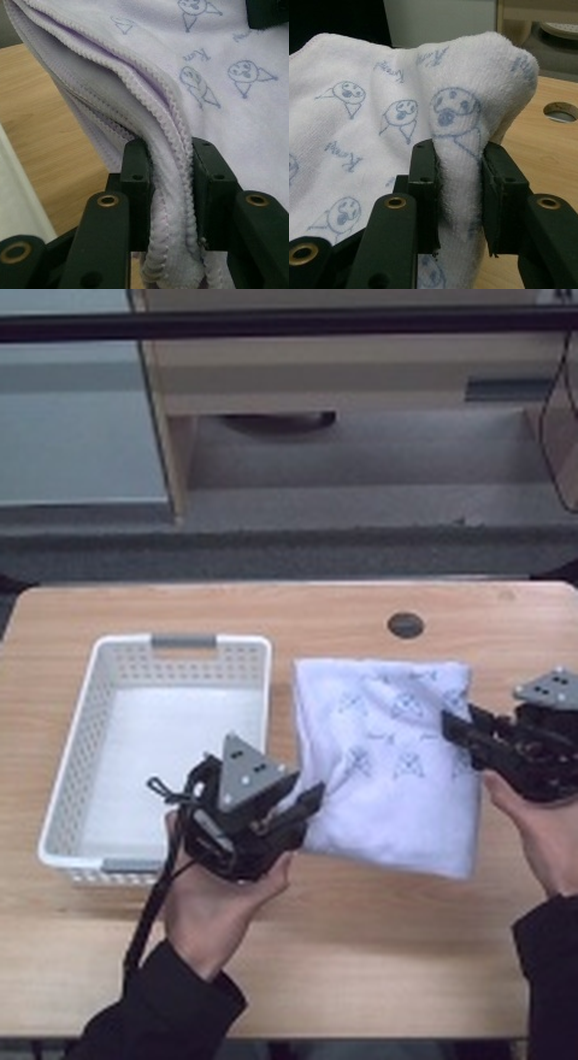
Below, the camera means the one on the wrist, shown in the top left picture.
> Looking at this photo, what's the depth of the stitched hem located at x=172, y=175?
9.0 cm
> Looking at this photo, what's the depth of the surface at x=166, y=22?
16.5 cm
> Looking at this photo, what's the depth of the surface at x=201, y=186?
8.3 cm
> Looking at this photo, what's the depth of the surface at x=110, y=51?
9.7 cm
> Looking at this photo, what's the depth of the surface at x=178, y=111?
9.7 cm
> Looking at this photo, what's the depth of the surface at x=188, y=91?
11.9 cm
